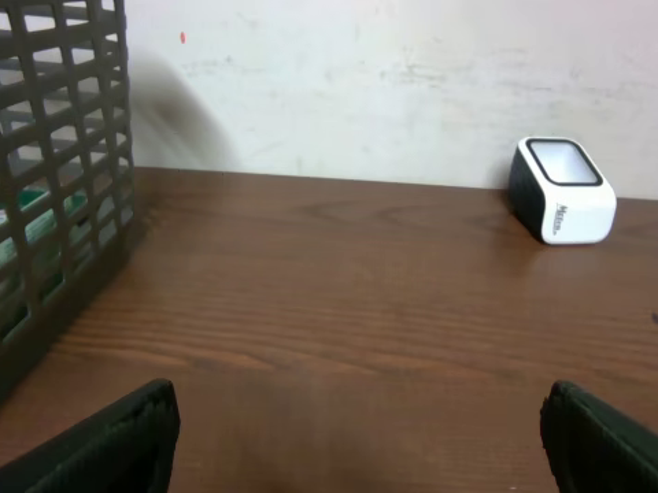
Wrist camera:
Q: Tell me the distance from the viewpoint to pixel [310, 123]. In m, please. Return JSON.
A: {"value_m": 0.589}
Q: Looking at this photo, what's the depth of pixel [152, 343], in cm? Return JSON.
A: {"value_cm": 34.3}
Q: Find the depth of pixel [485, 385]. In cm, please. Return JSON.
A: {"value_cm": 31.3}
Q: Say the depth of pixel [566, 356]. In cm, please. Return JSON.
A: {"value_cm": 33.9}
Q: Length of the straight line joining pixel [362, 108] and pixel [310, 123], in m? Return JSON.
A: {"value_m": 0.071}
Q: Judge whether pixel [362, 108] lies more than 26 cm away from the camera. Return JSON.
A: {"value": true}
